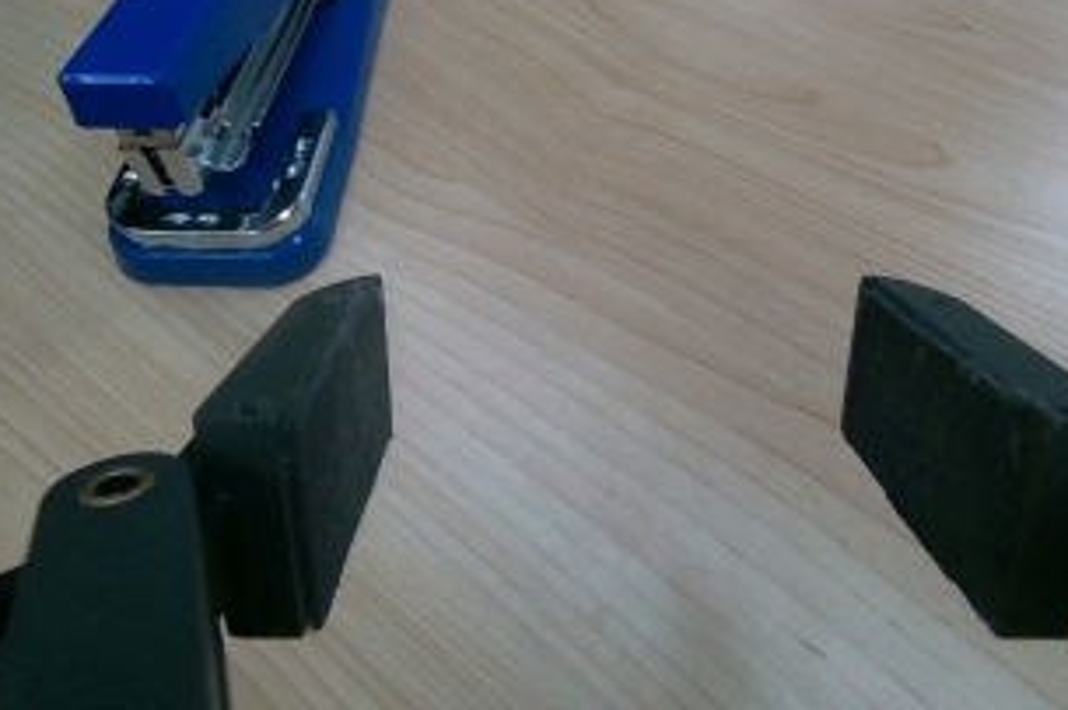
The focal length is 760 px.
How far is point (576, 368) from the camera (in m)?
0.181
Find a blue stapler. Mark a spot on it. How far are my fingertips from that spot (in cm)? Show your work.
Where the fingertips would meet: pixel (618, 348), depth ≈ 11.2 cm
Blue stapler: pixel (222, 61), depth ≈ 17.9 cm
Forward = object depth - fingertip depth = 17.9 - 11.2 = 6.7 cm
Right of the fingertips ≈ -8.8 cm
Down from the fingertips ≈ -6.3 cm
Distance = √(forward² + right² + down²) = √(6.7² + (-8.8)² + (-6.3)²) = 12.7 cm
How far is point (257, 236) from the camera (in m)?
0.190
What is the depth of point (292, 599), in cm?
7.1
